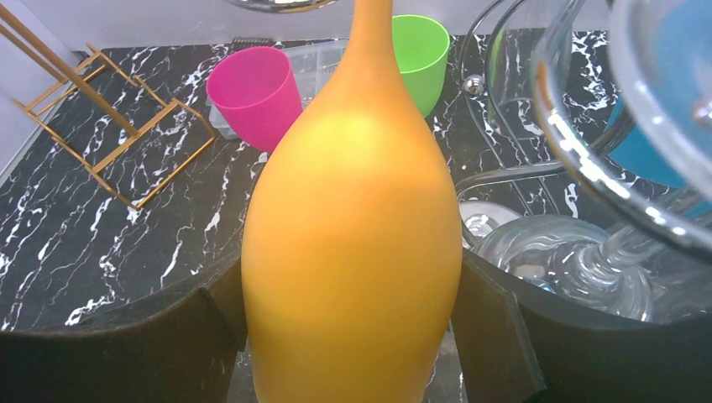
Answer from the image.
Check if the surface at column 363, row 126 is closer to camera than the surface at column 438, row 383.
A. Yes
B. No
A.
Check if the surface at column 451, row 279 is closer to camera than the surface at column 60, row 266.
A. Yes
B. No
A.
Check if the surface at column 32, row 131 is closer to camera than the surface at column 301, row 84.
A. Yes
B. No
B.
Depth of the surface at column 174, row 309 from the viewer?
A. 40 mm
B. 79 mm
B.
Measure how far the surface at column 301, row 84 and the surface at column 438, row 383 are from each other.
A. 847 mm
B. 418 mm
B.
I'd like to know the distance between the surface at column 363, row 126 and the surface at column 32, row 131.
A. 468 mm
B. 283 mm
C. 774 mm
D. 1281 mm
C.
Please estimate how far the surface at column 60, row 266 lies from the surface at column 174, row 309.
A. 524 mm
B. 812 mm
C. 338 mm
A.
